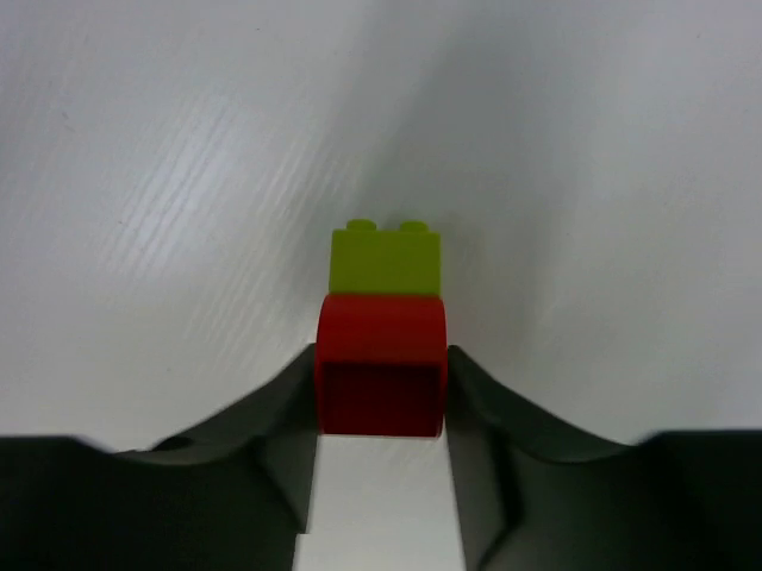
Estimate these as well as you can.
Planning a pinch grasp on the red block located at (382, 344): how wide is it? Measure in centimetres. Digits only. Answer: 3
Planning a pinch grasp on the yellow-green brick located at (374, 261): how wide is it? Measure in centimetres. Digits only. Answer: 2
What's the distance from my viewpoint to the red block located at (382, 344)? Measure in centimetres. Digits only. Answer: 12
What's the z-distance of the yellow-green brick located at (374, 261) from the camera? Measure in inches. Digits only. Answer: 5
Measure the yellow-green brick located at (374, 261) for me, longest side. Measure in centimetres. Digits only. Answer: 3
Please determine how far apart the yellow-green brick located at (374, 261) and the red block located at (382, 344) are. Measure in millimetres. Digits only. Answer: 28
